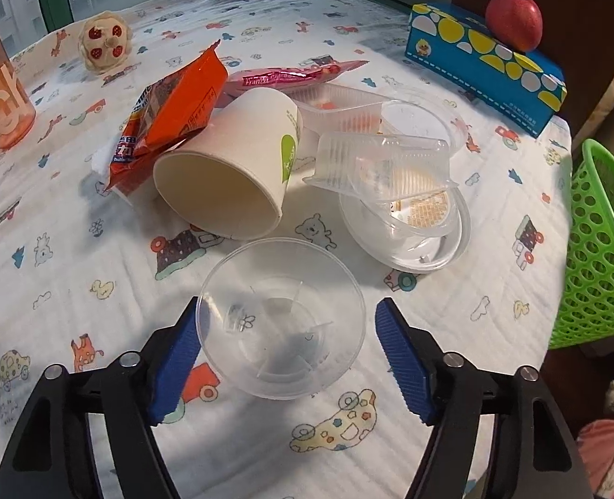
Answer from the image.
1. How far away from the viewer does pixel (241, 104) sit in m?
0.150 meters.
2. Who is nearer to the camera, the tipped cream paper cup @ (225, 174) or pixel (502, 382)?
Pixel (502, 382).
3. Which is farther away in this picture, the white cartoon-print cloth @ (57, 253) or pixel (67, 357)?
The white cartoon-print cloth @ (57, 253).
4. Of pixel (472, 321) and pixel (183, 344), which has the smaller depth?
Pixel (183, 344).
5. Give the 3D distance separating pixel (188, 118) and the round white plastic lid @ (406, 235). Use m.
0.117 meters.
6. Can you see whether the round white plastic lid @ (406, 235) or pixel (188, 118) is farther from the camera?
The round white plastic lid @ (406, 235).
